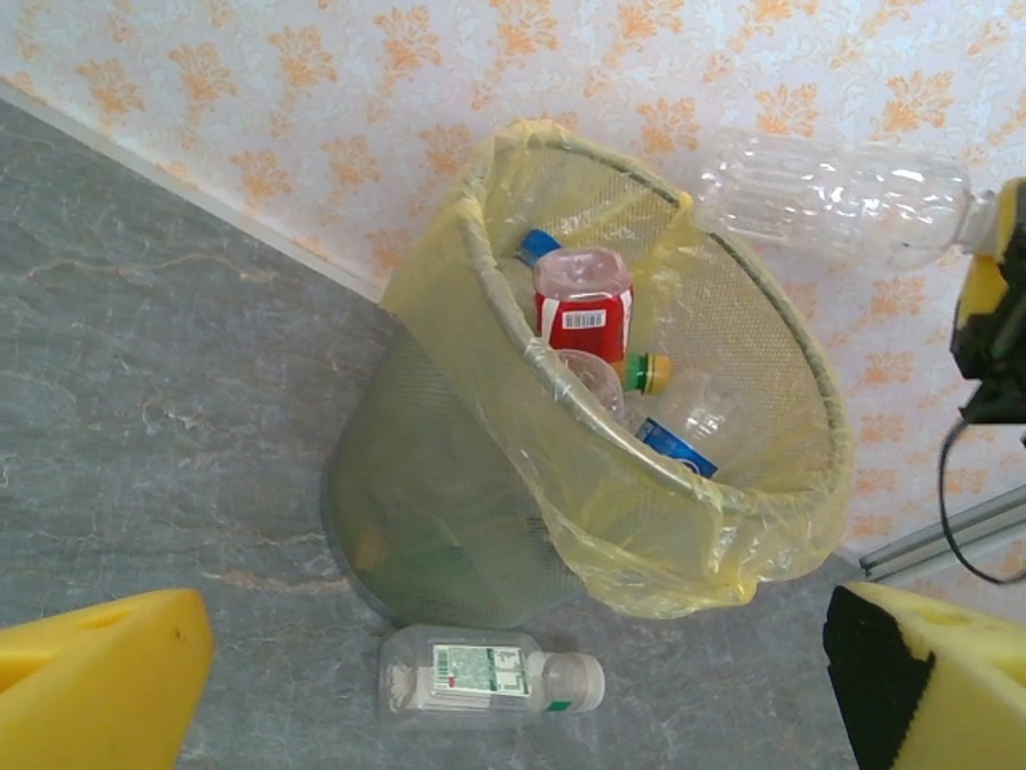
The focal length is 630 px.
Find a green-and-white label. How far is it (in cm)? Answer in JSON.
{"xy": [465, 669], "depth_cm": 39.7}
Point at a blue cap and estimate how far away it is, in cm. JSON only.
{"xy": [536, 244], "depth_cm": 43.3}
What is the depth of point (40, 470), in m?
0.391
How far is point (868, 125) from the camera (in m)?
0.502
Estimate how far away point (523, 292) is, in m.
0.400
